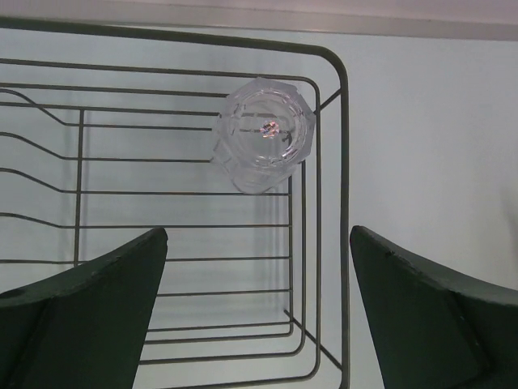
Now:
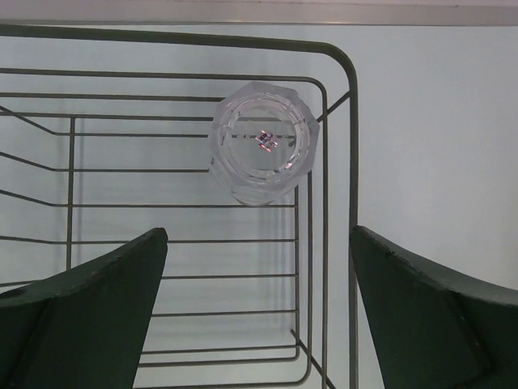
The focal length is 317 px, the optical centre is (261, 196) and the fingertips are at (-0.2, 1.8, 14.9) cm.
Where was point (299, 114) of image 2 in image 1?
[298, 107]
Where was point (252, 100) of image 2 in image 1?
[257, 94]
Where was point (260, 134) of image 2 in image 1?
[263, 125]
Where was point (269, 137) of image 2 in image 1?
[272, 126]
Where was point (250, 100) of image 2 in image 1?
[255, 94]
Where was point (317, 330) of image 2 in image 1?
[310, 307]
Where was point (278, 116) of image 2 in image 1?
[275, 112]
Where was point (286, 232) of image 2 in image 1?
[280, 218]
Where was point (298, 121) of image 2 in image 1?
[297, 113]
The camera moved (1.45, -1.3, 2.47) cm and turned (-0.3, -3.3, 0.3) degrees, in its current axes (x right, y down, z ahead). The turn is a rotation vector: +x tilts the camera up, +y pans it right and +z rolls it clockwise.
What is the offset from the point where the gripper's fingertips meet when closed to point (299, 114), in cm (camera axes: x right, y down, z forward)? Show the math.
Match in image 1: (298, 107)
Lens distortion: small, but the shift is too small to rely on once the turn is undone
Depth ≈ 18.8 cm
Right of the camera = (x - centre x) × depth / focal length = (299 - 261) × 18.8 / 317 = 2.3 cm
Down from the camera = (y - centre y) × depth / focal length = (114 - 196) × 18.8 / 317 = -4.9 cm
From the fingertips = (right, down, depth) - fingertips = (2.3, -4.9, 18.8) - (-0.2, 1.8, 14.9) = (2.5, -6.7, 3.9) cm
Would the fingertips close on that exact spot? no
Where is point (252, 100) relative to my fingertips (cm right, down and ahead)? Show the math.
Match in image 1: (257, 94)
Lens distortion: small
With the camera's turn undone = (257, 94) rotated by (0.3, 3.3, -0.3) degrees = (275, 92)
Disparity in x = 275 - 252 = 23 px
Pixels from centre = 275 - 261 = 14 px
Depth = (focal length × move right - pixels from centre × move ahead) / disparity = (317 × 1.45 - 14 × 2.47) / 23 = (459.65 - 34.58) / 23 = 425.07 / 23 = 18.5 cm
Right of the camera = (x - centre x) × depth / focal length = (252 - 261) × 18.5 / 317 = -0.5 cm
Down from the camera = (y - centre y) × depth / focal length = (100 - 196) × 18.5 / 317 = -5.6 cm
From the fingertips = (right, down, depth) - fingertips = (-0.5, -5.6, 18.5) - (-0.2, 1.8, 14.9) = (-0.3, -7.4, 3.6) cm
Would the fingertips close on that exact spot? no
